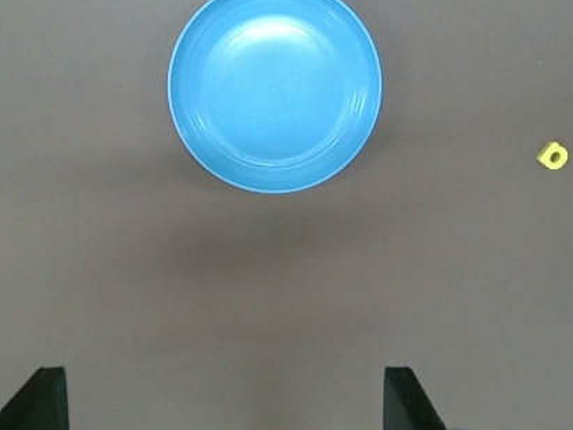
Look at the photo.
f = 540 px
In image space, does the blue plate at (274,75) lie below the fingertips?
no
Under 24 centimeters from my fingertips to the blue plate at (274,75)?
no
